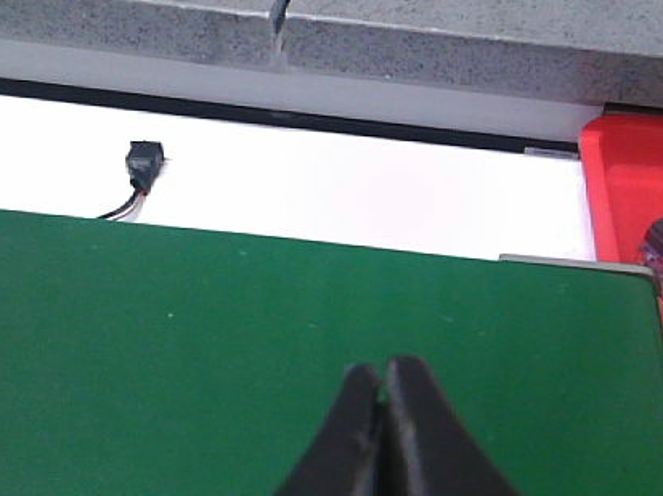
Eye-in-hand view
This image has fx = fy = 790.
[request] Find the depth of point (487, 315). Use cm. Round it. Answer in JSON.
[reply] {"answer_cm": 36}
[request] Give the depth of point (156, 259) relative to the camera. Use cm. Round it. Answer in JSON.
[reply] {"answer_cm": 39}
[request] What depth would a depth sensor at the camera report for point (26, 63) (cm)? Round it. Answer in JSON.
[reply] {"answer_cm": 58}
[request] Which is at less depth: point (374, 7) or point (142, 310)? Answer in JSON.
[reply] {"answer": "point (142, 310)"}
